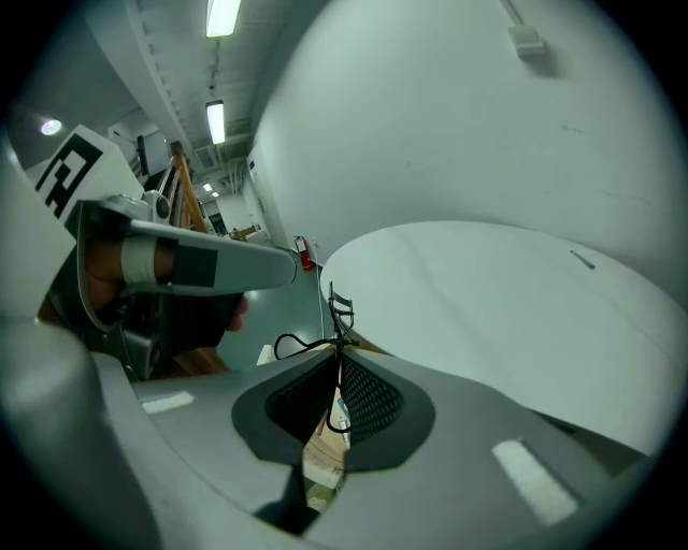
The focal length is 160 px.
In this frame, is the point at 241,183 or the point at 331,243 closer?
the point at 331,243

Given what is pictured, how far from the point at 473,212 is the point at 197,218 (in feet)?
9.842

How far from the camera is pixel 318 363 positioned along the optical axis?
87 mm

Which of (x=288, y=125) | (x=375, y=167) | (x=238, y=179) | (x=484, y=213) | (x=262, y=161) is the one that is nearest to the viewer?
(x=484, y=213)

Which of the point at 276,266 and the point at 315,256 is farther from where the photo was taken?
the point at 315,256

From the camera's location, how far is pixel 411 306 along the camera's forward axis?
0.652 feet

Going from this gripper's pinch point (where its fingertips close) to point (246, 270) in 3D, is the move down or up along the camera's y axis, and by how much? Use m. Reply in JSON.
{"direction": "up", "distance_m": 0.053}

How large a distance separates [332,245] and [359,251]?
104.6 centimetres

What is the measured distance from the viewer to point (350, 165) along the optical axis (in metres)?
0.833

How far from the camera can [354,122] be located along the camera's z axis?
2.168ft

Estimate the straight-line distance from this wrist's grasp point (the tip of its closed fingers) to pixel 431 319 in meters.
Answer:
0.132

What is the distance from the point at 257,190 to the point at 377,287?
11.807ft

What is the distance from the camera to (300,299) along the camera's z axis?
1.594m

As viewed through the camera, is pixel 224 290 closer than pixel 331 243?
Yes

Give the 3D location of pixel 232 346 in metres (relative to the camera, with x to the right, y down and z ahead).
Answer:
(-0.933, 0.655, 1.182)

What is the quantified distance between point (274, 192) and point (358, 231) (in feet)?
5.855

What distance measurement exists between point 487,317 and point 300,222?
1894mm

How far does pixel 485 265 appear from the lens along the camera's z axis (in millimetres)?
236

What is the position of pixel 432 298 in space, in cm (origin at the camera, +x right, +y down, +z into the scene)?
(12.6, 3.7, 20.2)

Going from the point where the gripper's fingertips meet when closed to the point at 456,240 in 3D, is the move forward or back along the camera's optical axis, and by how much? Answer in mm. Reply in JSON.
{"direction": "forward", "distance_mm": 244}

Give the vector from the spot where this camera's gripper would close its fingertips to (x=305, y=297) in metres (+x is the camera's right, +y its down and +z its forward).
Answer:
(-0.343, 0.210, 1.498)

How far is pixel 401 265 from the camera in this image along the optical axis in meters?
0.297

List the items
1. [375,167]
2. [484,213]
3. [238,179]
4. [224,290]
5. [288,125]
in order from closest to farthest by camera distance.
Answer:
[224,290] < [484,213] < [375,167] < [288,125] < [238,179]

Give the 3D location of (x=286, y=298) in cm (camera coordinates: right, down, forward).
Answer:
(-57.3, 28.9, 166.1)

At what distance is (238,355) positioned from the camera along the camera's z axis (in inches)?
43.21

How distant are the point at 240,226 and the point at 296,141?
4.226 m

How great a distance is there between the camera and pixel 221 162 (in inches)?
109.65
